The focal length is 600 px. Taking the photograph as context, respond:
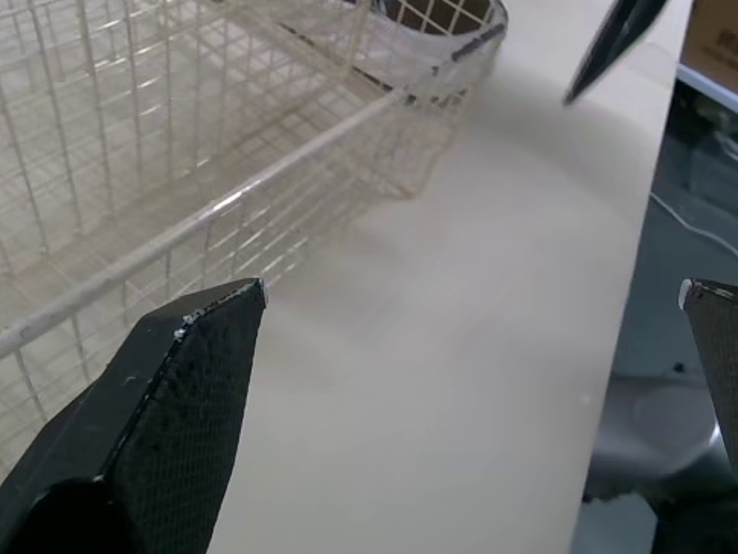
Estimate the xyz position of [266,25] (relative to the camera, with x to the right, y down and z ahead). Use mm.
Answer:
(-57, -142, 334)

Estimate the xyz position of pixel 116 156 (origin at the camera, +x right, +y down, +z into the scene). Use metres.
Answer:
(-0.113, -0.055, 0.276)

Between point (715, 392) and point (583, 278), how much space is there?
22.5cm

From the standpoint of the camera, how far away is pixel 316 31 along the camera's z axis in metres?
0.332

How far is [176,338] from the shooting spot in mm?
72

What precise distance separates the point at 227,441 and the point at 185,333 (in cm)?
2.1

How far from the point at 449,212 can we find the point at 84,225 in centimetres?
16.6

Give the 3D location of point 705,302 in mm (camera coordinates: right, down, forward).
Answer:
(53, 4, 89)

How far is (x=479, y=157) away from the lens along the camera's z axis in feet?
1.089

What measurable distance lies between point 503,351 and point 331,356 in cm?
7.9

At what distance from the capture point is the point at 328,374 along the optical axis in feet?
0.792

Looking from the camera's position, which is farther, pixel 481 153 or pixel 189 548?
pixel 481 153

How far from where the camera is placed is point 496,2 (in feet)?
0.888

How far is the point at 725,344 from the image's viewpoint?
0.083 meters

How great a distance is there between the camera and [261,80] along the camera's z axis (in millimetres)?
325

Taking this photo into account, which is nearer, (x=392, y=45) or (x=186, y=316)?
(x=186, y=316)

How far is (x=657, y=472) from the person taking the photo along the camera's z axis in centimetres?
40.1

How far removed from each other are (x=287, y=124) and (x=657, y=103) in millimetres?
280

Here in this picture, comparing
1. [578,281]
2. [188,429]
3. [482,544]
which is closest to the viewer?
[188,429]

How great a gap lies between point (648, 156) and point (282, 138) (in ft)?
0.791

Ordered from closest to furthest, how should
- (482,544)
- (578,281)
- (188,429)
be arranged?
(188,429)
(482,544)
(578,281)

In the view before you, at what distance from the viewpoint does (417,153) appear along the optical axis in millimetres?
322
